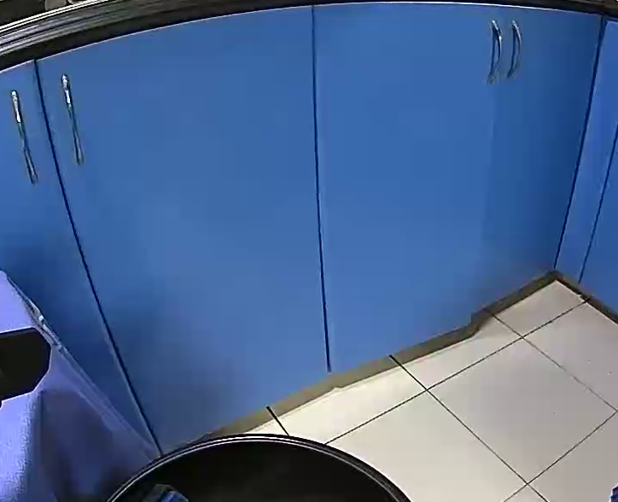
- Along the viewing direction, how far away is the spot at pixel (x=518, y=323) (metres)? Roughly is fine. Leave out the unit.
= 1.18
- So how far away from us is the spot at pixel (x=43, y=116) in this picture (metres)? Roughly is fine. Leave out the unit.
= 0.55
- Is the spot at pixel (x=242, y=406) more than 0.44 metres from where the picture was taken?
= Yes.
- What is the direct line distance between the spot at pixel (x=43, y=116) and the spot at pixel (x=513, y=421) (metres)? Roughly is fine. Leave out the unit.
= 0.94
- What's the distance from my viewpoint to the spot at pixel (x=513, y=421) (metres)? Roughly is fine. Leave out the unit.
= 0.93
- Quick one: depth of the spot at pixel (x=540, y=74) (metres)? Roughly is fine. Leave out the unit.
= 0.92
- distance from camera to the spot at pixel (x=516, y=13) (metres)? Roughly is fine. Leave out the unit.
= 0.81
